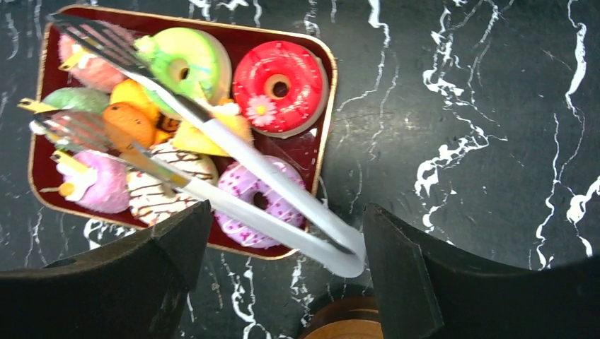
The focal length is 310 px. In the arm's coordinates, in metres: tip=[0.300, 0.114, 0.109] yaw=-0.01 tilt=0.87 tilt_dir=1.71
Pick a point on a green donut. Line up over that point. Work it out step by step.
Green donut: at (184, 54)
Where the gripper would land: (296, 200)
Error right in the image ≈ -0.086 m
Error up in the image ≈ 0.102 m
Image right, in the arm's axes = (cos(yaw), sin(yaw)) = (cos(-0.01), sin(-0.01)) = (1.000, -0.010)
Image up, in the arm's axes = (-sin(yaw), cos(yaw)) = (0.010, 1.000)
Move = error right × image right + error up × image up = -0.086 × (1.000, -0.010) + 0.102 × (0.010, 1.000) = (-0.085, 0.103) m
Target = tip + move = (0.300, 0.114) + (-0.085, 0.103) = (0.215, 0.217) m
Distance to move = √((-0.085)² + 0.103²) = 0.134 m
Lined up before the move (within 0.02 m)? 0.134 ≥ 0.02, so no
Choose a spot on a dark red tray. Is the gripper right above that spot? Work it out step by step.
Dark red tray: at (301, 148)
Where the gripper would land: (296, 200)
Error right in the image ≈ -0.006 m
Error up in the image ≈ 0.034 m
Image right, in the arm's axes = (cos(yaw), sin(yaw)) = (cos(-0.01), sin(-0.01)) = (1.000, -0.010)
Image up, in the arm's axes = (-sin(yaw), cos(yaw)) = (0.010, 1.000)
Move = error right × image right + error up × image up = -0.006 × (1.000, -0.010) + 0.034 × (0.010, 1.000) = (-0.006, 0.034) m
Target = tip + move = (0.300, 0.114) + (-0.006, 0.034) = (0.294, 0.148) m
Distance to move = √((-0.006)² + 0.034²) = 0.035 m
Lined up (within 0.02 m)? 0.035 ≥ 0.02, so no
